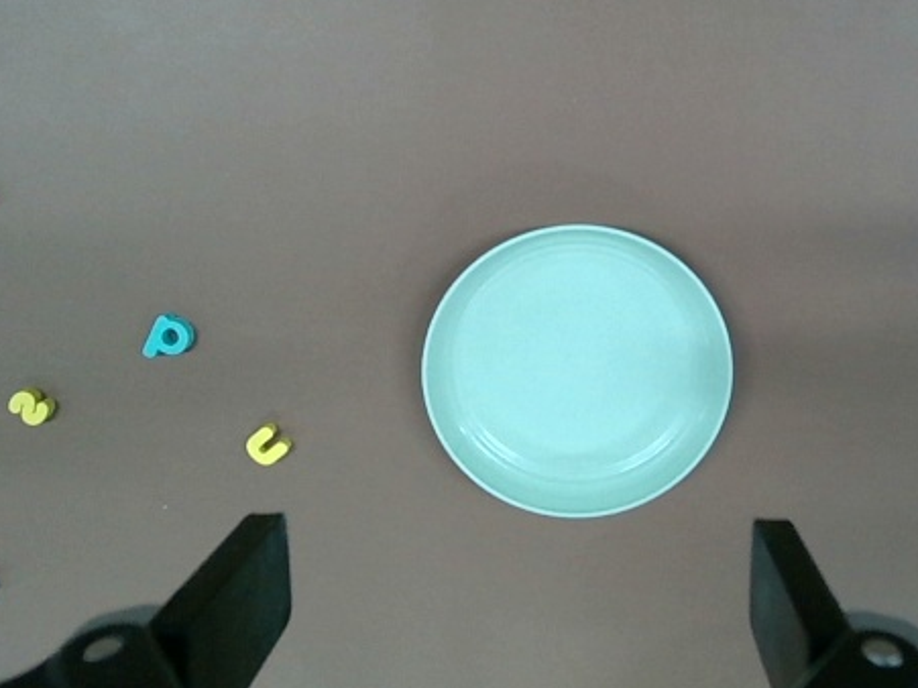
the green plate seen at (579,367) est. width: 0.200 metres
